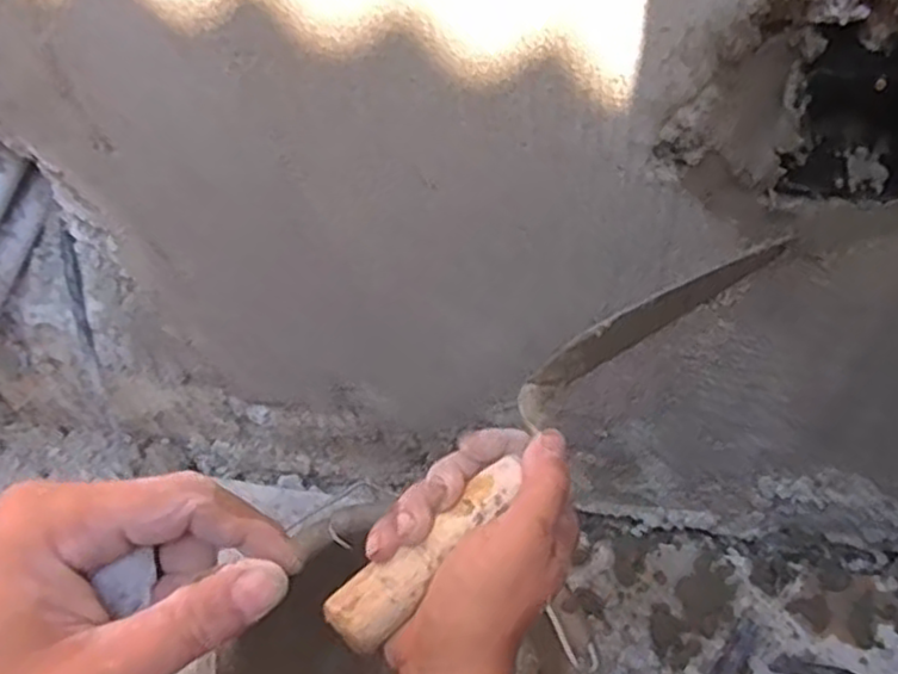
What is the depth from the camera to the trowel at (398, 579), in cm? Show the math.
Edges: (750, 250), (377, 649)
Actual span across the line of sight ≈ 27.0 cm
Span in pixels = sqrt((750 - 377)^2 + (649 - 250)^2) = 546 px
Focal length ≈ 840 px
Distance = focal length * actual span / span in pixels = 840 * 27.0 / 546 = 41.5 cm
